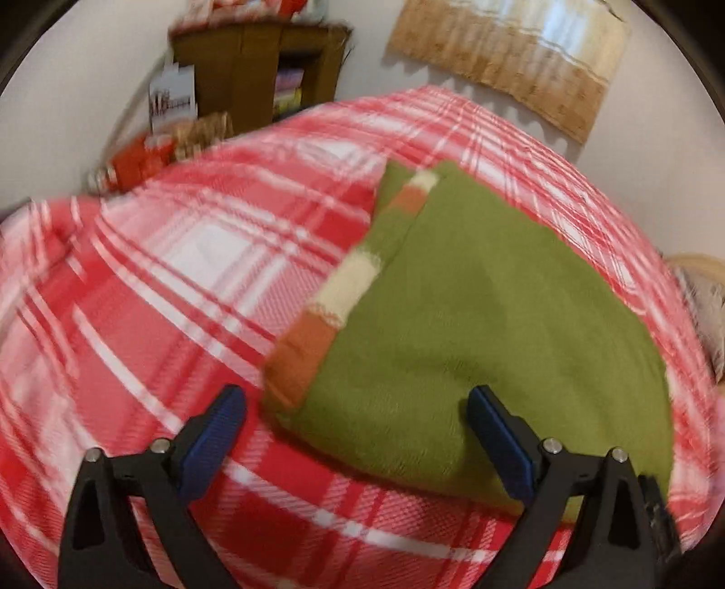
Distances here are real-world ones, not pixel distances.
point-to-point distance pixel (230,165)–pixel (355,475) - 221 mm
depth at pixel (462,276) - 144 mm
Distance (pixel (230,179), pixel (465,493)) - 231 mm
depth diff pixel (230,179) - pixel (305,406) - 76 mm
